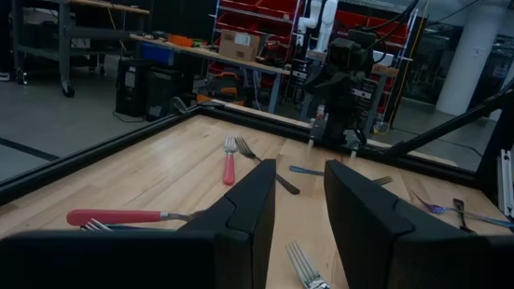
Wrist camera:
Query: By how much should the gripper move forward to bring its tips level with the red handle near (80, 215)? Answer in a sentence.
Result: Along the gripper's pointing direction, the red handle near (80, 215) lies ahead of the fingertips by 179 millimetres.
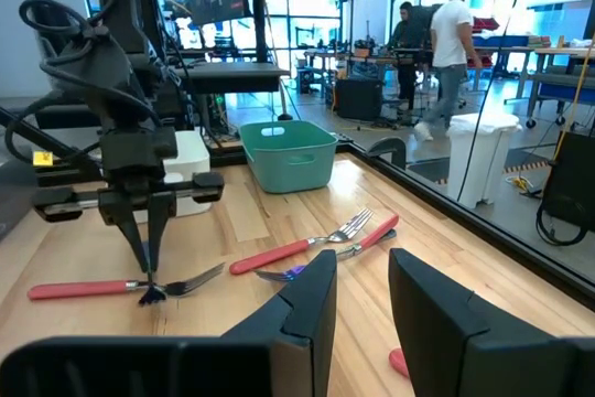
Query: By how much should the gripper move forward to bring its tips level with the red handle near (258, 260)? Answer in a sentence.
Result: Along the gripper's pointing direction, the red handle near (258, 260) lies ahead of the fingertips by 257 millimetres.
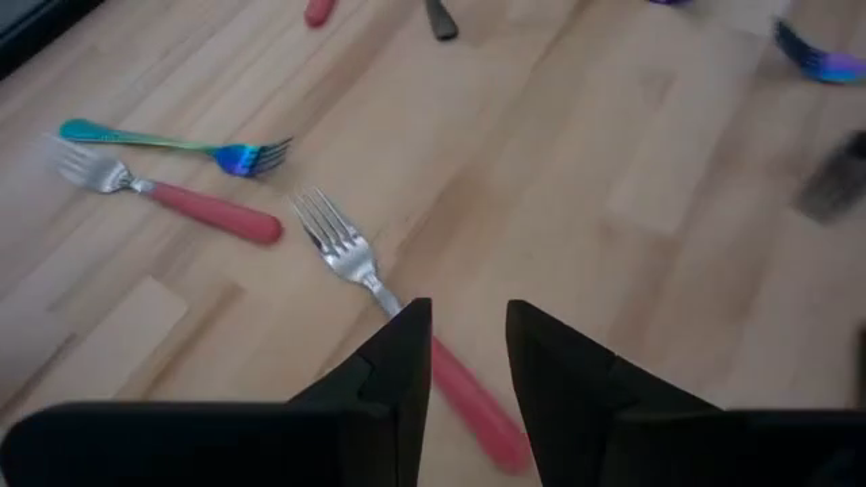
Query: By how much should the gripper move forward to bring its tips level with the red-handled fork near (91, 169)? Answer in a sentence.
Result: Along the gripper's pointing direction, the red-handled fork near (91, 169) lies ahead of the fingertips by 220 millimetres.
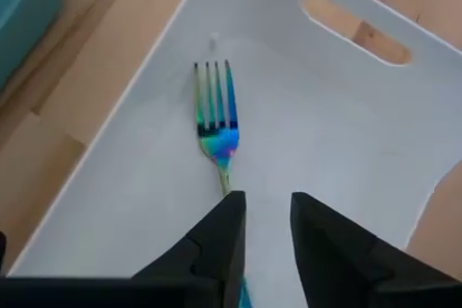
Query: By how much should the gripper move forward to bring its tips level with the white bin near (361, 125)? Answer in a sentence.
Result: Along the gripper's pointing direction, the white bin near (361, 125) lies ahead of the fingertips by 126 millimetres.
